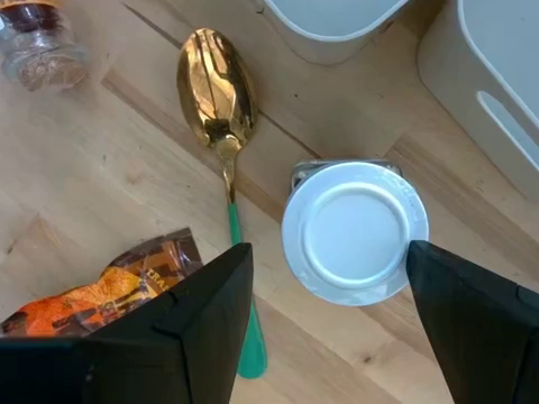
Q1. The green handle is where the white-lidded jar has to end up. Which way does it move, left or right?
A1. left

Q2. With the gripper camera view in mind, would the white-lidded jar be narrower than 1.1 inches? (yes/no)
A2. no

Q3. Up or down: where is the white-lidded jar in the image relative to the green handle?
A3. up

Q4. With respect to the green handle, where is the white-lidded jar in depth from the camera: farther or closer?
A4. closer

